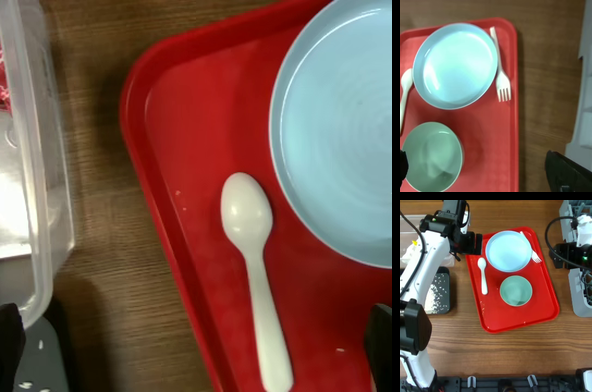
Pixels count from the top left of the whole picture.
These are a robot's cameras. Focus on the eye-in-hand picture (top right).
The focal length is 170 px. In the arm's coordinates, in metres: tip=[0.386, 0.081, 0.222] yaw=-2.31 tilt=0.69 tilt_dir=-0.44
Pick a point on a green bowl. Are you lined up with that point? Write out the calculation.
Green bowl: at (432, 157)
Spot straight below the gripper: (506, 143)
Offset right in the image ~ -0.146 m
Offset up in the image ~ -0.030 m
Image right, in the arm's axes = (cos(yaw), sin(yaw)) = (cos(-2.31), sin(-2.31)) = (-0.674, -0.739)
Image up, in the arm's axes = (-sin(yaw), cos(yaw)) = (0.739, -0.674)
Move = offset right * image right + offset up * image up = -0.146 * (-0.674, -0.739) + (-0.030) * (0.739, -0.674) = (0.076, 0.128) m
Target = tip + move = (0.386, 0.081) + (0.076, 0.128) = (0.462, 0.209) m
Length of the move = sqrt(0.076**2 + 0.128**2) = 0.149 m
Lined up (within 0.02 m)? 0.149 >= 0.02, so no
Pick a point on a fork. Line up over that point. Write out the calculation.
Fork: at (500, 80)
Spot straight below the gripper: (506, 143)
Offset right in the image ~ -0.007 m
Offset up in the image ~ 0.117 m
Image right, in the arm's axes = (cos(yaw), sin(yaw)) = (cos(-2.31), sin(-2.31)) = (-0.674, -0.739)
Image up, in the arm's axes = (-sin(yaw), cos(yaw)) = (0.739, -0.674)
Move = offset right * image right + offset up * image up = -0.007 * (-0.674, -0.739) + 0.117 * (0.739, -0.674) = (0.091, -0.074) m
Target = tip + move = (0.386, 0.081) + (0.091, -0.074) = (0.477, 0.007) m
Length of the move = sqrt(0.091**2 + (-0.074)**2) = 0.117 m
Already lined up (within 0.02 m)? 0.117 >= 0.02, so no
